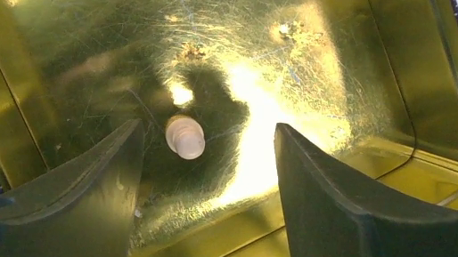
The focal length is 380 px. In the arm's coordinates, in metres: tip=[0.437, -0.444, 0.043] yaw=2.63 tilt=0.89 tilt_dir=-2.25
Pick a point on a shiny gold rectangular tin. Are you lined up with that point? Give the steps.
Shiny gold rectangular tin: at (104, 14)
Where the gripper would land if lowered straight down: (200, 122)
Offset right in the picture ~ -0.042 m
Offset up in the picture ~ 0.048 m
Picture right, in the arm's axes = (cos(yaw), sin(yaw)) = (cos(2.63), sin(2.63)) = (-0.872, 0.490)
Picture up, in the arm's axes = (-sin(yaw), cos(yaw)) = (-0.490, -0.872)
Move = offset right * picture right + offset up * picture up = -0.042 * (-0.872, 0.490) + 0.048 * (-0.490, -0.872) = (0.013, -0.062) m
New position = tip + move = (0.437, -0.444) + (0.013, -0.062) = (0.450, -0.506) m
Distance to move = sqrt(0.013**2 + (-0.062)**2) = 0.063 m
Lined up (within 0.02 m)? 0.063 >= 0.02, so no
